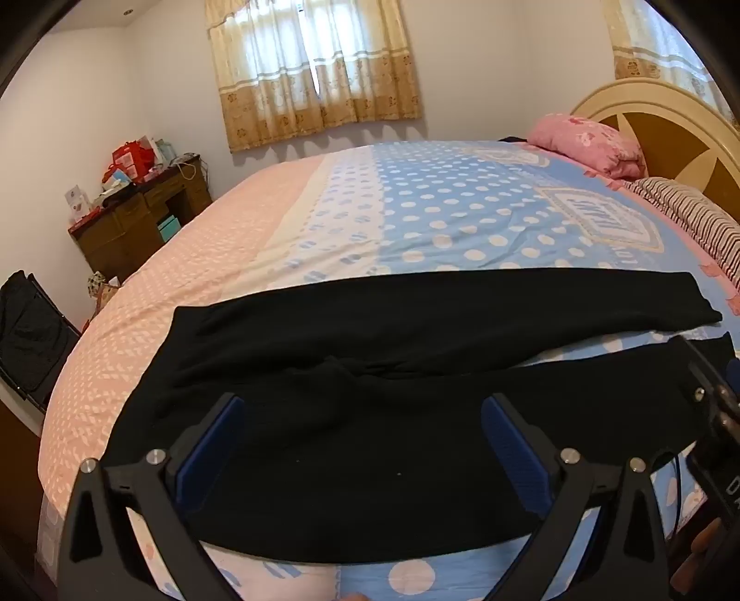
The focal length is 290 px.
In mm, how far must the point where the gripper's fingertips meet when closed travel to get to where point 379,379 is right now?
98

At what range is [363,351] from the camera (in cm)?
26.0

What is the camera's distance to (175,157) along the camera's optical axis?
1.77m

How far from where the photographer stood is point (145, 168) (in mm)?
1532

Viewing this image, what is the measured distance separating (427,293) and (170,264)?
0.52 m

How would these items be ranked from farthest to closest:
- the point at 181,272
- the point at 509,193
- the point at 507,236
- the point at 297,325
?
1. the point at 509,193
2. the point at 181,272
3. the point at 507,236
4. the point at 297,325

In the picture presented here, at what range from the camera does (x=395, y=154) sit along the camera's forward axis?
1003mm

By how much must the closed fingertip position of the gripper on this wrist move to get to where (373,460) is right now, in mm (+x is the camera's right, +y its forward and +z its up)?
(9, 48, -65)

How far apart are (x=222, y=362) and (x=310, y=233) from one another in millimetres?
313

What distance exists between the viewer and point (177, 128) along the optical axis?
165.3cm

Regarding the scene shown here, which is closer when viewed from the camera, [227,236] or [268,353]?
[268,353]

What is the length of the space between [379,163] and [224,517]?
39.61 inches

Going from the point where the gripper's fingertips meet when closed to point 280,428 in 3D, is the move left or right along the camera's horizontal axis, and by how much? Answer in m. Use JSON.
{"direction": "left", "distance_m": 0.063}

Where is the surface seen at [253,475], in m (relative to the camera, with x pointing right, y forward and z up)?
(-0.080, 0.176, -0.118)

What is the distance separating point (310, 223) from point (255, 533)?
1.681ft

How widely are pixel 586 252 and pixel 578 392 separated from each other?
28.6 centimetres

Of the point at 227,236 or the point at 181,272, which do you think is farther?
the point at 227,236

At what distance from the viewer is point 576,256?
1.095 feet

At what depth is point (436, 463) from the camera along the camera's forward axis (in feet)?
0.56

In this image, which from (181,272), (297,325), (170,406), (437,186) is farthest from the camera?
(437,186)

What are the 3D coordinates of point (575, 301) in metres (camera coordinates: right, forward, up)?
(0.255, 0.268, 0.017)

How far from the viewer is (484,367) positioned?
224 millimetres

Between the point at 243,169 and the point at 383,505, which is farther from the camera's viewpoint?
the point at 243,169

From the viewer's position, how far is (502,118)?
1639mm

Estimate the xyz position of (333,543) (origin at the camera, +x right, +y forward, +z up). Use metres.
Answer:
(-0.018, 0.135, -0.143)

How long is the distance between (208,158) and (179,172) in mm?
370

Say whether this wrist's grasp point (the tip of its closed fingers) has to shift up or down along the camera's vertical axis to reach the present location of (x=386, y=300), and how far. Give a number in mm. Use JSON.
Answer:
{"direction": "up", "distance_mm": 52}
